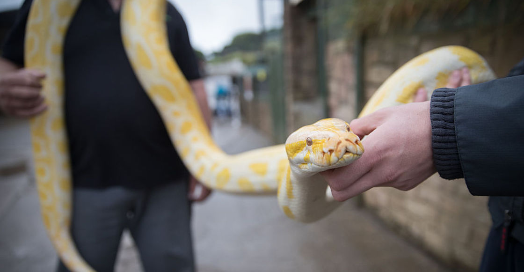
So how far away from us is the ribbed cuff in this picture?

Roughly 38.1cm from the viewpoint.

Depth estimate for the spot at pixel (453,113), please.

I'd say 38.4cm.

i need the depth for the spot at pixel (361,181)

Roughly 40.2cm from the viewpoint.

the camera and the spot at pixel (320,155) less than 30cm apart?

no

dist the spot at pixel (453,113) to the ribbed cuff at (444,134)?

I get 2.4cm.

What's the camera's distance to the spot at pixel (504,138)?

It's about 35.7cm away.

